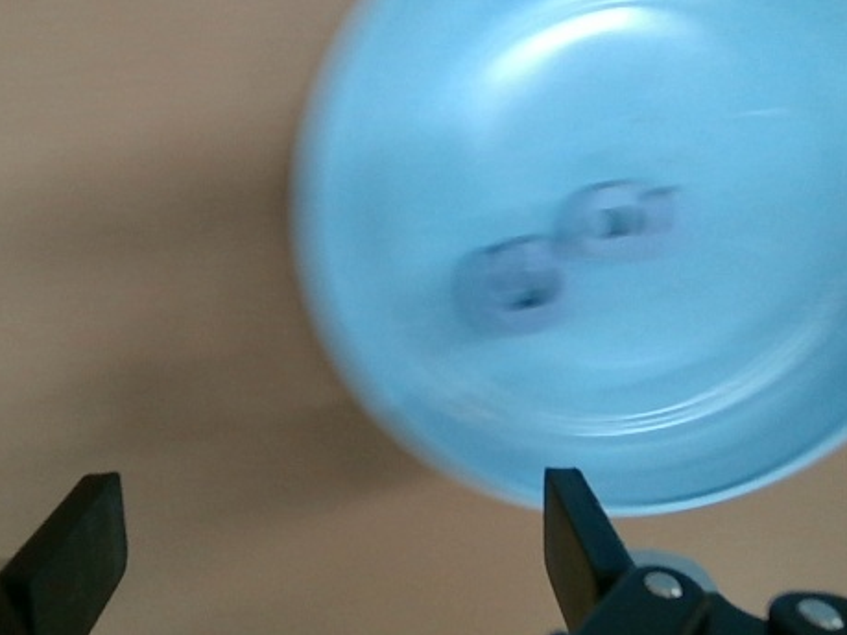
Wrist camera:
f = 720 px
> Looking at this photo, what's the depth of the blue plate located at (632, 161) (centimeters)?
around 21.8 cm
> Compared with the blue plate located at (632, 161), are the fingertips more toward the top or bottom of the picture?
bottom
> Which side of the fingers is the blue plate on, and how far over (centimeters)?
8.8 cm right
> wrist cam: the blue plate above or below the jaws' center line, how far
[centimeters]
7.2 cm up
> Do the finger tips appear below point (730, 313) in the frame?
yes
